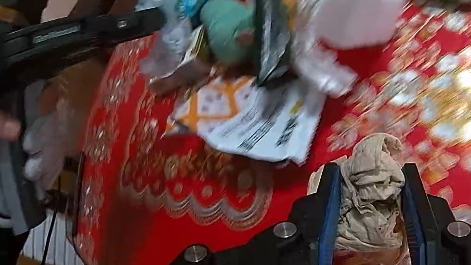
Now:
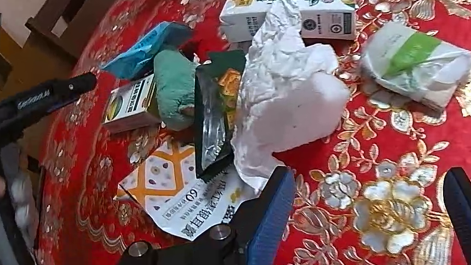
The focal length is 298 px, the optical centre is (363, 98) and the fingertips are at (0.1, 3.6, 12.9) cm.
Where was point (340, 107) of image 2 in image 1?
[395, 14]
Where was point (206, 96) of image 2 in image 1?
[266, 7]
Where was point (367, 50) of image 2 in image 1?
out of view
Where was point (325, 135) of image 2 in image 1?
[384, 42]
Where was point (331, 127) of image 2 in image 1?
[388, 33]
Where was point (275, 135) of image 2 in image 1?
[337, 30]
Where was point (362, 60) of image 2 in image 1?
out of view
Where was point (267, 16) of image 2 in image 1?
out of view
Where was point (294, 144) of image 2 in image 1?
[356, 43]
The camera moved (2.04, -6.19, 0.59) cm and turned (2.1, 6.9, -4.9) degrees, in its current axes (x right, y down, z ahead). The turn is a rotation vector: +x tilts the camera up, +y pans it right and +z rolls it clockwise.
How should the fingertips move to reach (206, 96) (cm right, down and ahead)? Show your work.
Same point in image 1: (266, 7)
Lens distortion: too large to triangulate
Estimated depth ≈ 17.5 cm
Right of the camera ≈ -10.2 cm
Down from the camera ≈ -0.1 cm
Offset = (right, down, depth) - fingertips = (-10.2, -0.1, 17.5) - (0.1, 3.6, 12.9) = (-10.3, -3.7, 4.6) cm
Between the fingers? no
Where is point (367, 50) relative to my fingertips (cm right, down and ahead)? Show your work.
Same point in image 1: out of view, so can't triangulate
Estimated depth ≈ 22.6 cm
Right of the camera = (x - centre x) * depth / focal length = (367 - 363) * 22.6 / 298 = 0.3 cm
Down from the camera = (y - centre y) * depth / focal length = (50 - 98) * 22.6 / 298 = -3.6 cm
Offset = (right, down, depth) - fingertips = (0.3, -3.6, 22.6) - (0.1, 3.6, 12.9) = (0.2, -7.2, 9.7) cm
Between the fingers? no
